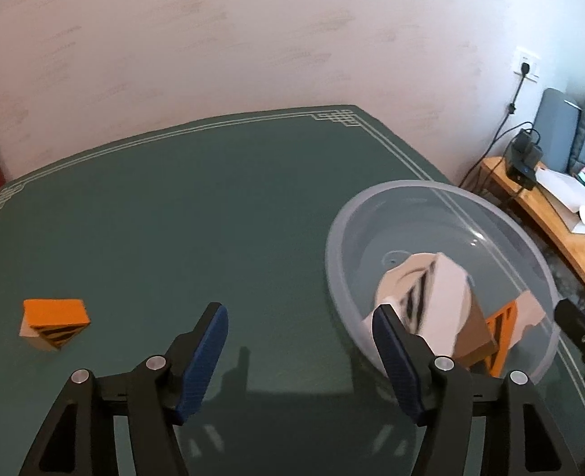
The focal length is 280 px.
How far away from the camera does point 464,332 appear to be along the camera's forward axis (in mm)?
150

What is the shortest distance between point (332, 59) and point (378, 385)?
20.11 inches

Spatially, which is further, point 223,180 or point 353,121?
point 353,121

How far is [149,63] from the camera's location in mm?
355

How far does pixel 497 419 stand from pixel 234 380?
15.3 cm

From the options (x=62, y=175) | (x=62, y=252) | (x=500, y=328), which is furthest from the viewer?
(x=62, y=175)

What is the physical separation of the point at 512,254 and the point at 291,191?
25.6 cm

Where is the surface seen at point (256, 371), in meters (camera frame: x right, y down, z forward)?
(-0.024, 0.088, 0.167)

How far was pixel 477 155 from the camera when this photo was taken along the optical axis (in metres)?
0.69

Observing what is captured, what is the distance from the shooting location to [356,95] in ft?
1.63

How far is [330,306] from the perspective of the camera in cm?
20.3

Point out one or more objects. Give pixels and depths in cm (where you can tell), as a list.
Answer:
- clear plastic bowl [500, 218]
- green table [208, 209]: 27.7 cm
- white striped block [442, 304]: 13.8 cm
- lone orange block [56, 322]

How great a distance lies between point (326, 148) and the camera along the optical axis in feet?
1.21

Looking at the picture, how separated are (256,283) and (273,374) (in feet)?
0.25

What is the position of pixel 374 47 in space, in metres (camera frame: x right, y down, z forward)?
(0.157, -0.370, 0.429)

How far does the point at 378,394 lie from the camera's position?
15.6cm

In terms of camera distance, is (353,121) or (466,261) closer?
(466,261)

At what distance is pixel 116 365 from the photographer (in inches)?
6.23
